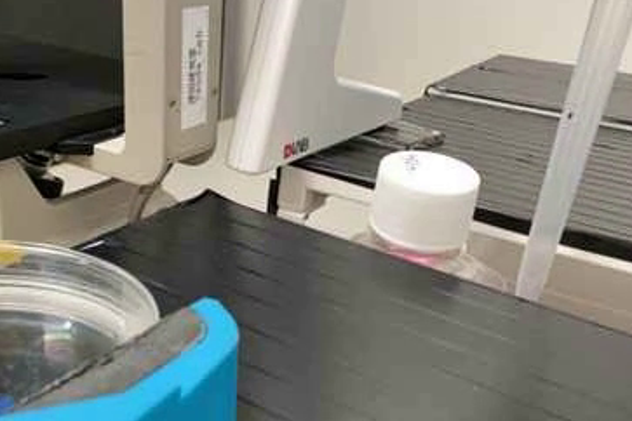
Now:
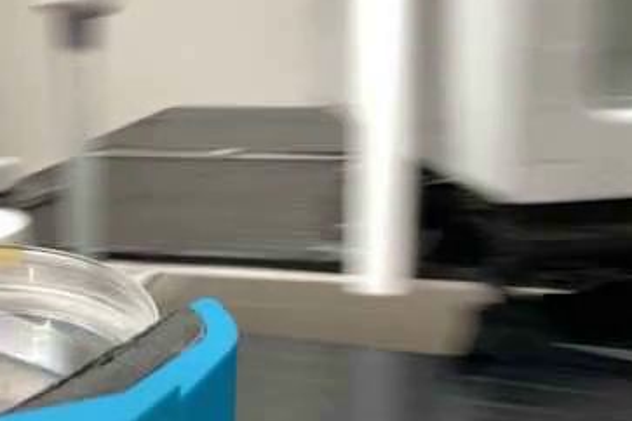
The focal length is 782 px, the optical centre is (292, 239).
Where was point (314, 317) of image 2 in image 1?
out of view
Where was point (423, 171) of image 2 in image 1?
out of view
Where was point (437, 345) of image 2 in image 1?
out of view
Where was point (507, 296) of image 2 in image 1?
out of view
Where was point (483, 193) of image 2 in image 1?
out of view
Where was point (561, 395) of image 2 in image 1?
out of view
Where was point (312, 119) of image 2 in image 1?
out of view
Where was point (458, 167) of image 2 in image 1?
out of view
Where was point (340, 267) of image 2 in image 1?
out of view
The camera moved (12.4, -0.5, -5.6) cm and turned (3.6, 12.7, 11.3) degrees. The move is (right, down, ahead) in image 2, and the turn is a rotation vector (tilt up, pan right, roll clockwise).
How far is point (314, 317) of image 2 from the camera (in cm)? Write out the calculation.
Match in image 1: out of view, so can't triangulate
Depth by eye ≈ 32.0 cm
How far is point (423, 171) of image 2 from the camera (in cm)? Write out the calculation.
Match in image 1: out of view, so can't triangulate
Depth by eye ≈ 34.5 cm
